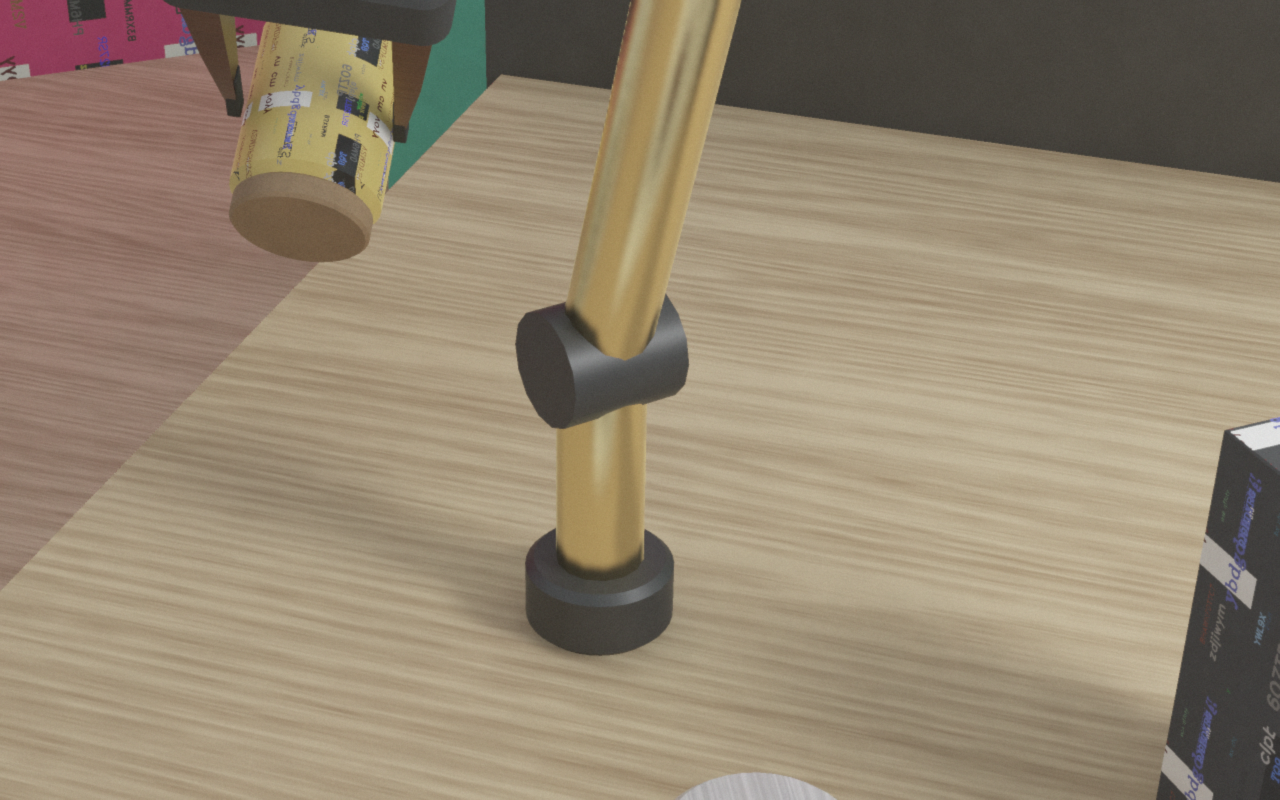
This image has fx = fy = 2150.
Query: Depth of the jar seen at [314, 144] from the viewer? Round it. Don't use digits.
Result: one hundred thirteen centimetres
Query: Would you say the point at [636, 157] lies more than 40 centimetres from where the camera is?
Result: yes
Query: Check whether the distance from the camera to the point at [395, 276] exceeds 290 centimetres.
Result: no
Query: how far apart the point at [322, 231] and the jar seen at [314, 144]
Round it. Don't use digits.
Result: five centimetres
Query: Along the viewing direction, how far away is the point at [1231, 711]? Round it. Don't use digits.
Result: eighty-five centimetres
